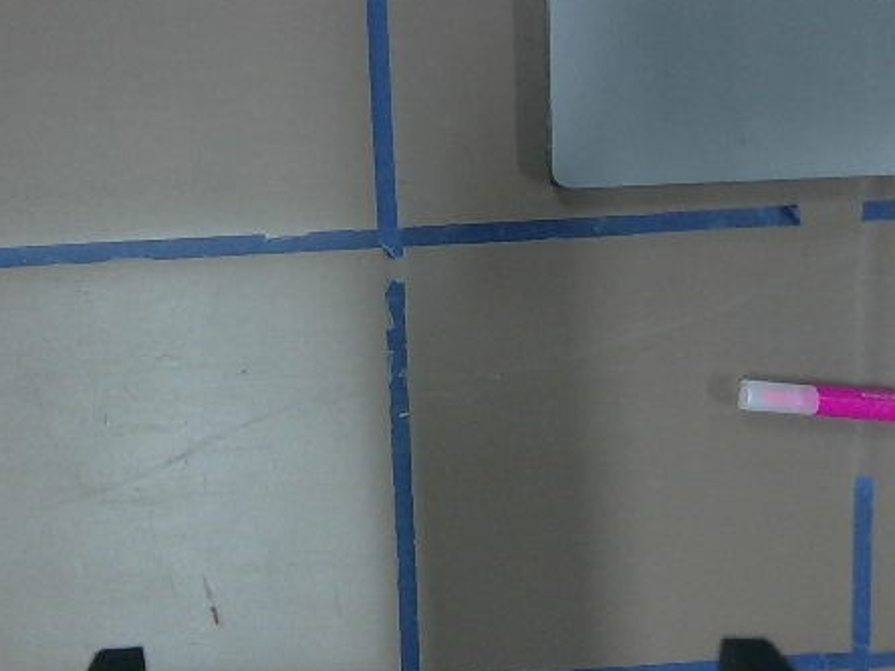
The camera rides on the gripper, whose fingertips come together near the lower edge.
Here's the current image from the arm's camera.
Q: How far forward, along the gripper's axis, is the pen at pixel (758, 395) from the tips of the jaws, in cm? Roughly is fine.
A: 32 centimeters
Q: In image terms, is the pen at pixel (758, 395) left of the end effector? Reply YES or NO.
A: NO
